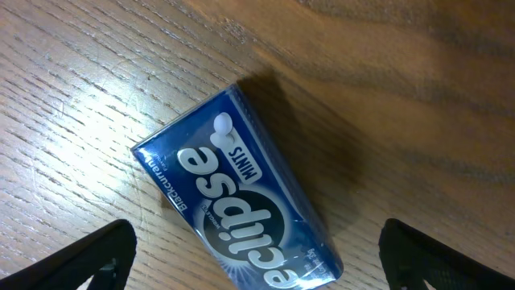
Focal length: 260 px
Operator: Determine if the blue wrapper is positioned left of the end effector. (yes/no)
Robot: Yes
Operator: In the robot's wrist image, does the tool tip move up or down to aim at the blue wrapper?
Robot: Up
